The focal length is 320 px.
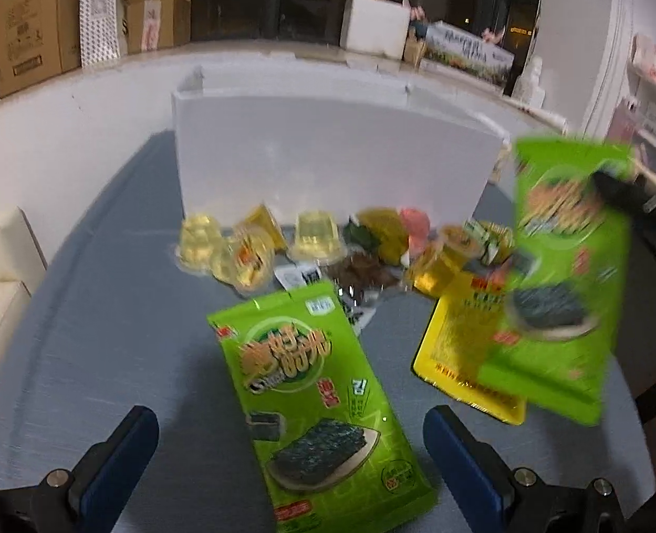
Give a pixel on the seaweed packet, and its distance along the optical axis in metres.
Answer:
[325,424], 0.139 metres

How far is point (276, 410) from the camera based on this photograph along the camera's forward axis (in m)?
0.141

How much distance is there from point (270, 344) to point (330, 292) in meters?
0.053

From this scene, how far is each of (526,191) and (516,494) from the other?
161mm

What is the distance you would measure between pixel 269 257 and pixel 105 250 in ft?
0.479

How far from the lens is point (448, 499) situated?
0.435ft

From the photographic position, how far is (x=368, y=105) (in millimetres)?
217

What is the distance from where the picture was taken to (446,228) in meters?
0.274

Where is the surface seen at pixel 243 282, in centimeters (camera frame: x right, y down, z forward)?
(-5.5, 1.0, 20.4)

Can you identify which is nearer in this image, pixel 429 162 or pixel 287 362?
pixel 287 362

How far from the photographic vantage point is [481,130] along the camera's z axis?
249 millimetres

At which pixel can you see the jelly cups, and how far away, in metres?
(315, 237), 0.241 metres

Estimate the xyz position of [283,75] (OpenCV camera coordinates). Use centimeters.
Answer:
(-4.9, -24.7, 35.9)

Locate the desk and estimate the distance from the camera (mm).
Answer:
[99, 350], 160 mm

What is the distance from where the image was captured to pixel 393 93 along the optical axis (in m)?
0.405

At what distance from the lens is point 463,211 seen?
12.37 inches

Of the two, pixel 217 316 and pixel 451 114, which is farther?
pixel 451 114

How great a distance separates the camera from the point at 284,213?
0.883ft

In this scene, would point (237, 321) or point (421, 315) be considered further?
point (421, 315)

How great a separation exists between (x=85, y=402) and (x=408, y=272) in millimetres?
244
